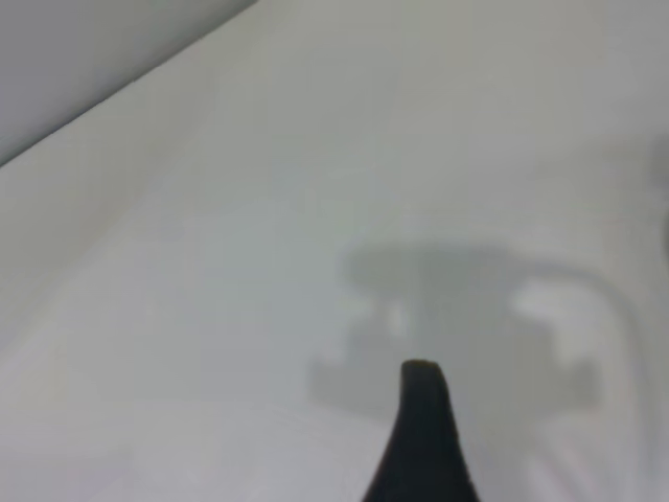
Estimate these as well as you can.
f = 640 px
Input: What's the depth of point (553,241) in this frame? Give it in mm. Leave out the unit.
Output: 369
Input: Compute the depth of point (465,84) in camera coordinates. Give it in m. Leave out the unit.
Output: 0.383
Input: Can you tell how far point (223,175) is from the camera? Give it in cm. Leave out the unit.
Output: 40.8
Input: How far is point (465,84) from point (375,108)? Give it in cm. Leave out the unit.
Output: 5.5
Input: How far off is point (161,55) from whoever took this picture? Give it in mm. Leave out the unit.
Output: 431
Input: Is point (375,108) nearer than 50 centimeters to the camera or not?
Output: yes
